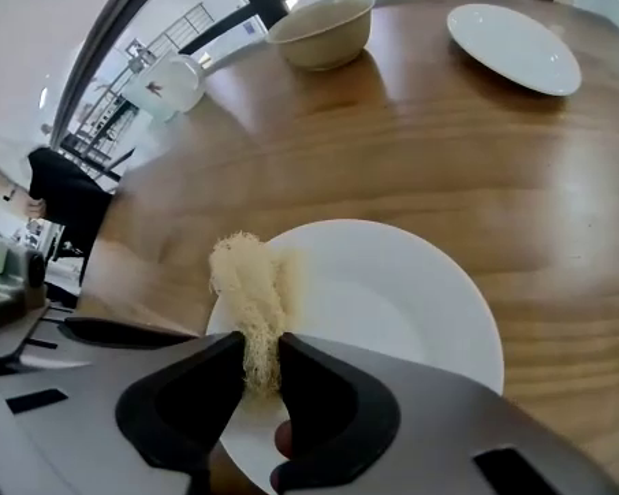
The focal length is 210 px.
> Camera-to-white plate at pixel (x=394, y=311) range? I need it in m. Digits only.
0.097
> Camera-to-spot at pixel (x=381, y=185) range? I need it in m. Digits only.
0.121
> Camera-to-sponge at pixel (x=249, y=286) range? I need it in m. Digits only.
0.107
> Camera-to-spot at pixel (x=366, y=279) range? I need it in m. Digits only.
0.104
